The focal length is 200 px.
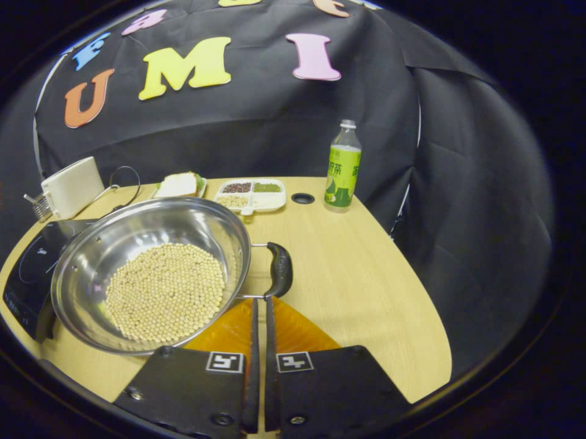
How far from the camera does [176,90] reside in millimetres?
457

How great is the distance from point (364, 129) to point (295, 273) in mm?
651

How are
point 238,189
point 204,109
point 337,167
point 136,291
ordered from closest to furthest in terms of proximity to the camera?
point 136,291
point 337,167
point 238,189
point 204,109

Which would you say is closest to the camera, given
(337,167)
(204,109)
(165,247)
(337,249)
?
(165,247)

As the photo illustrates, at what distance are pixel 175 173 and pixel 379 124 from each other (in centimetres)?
80.8

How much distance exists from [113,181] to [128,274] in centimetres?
69.7

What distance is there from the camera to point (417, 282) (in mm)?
246

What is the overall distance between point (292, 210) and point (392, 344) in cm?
33.7

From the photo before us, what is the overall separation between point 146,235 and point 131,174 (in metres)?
0.569

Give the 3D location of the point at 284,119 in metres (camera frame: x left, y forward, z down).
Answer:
(0.014, 0.591, -0.386)

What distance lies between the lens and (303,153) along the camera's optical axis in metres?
0.670

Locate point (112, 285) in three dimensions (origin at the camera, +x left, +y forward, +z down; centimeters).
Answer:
(23.9, 16.5, 10.3)

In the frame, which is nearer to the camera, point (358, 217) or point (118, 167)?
point (358, 217)

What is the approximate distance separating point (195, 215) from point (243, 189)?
20.3cm

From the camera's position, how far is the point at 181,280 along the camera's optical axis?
0.207 metres

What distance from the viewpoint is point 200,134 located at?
0.564 m

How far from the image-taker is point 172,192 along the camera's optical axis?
1.302ft

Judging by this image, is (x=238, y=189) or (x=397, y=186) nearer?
(x=238, y=189)

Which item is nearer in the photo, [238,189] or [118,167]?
[238,189]

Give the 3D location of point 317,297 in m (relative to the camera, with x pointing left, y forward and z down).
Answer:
(-0.034, 0.227, 0.110)

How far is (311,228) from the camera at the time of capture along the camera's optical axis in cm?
36.2

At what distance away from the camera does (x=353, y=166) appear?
1.177ft

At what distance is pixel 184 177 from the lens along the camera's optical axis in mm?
464
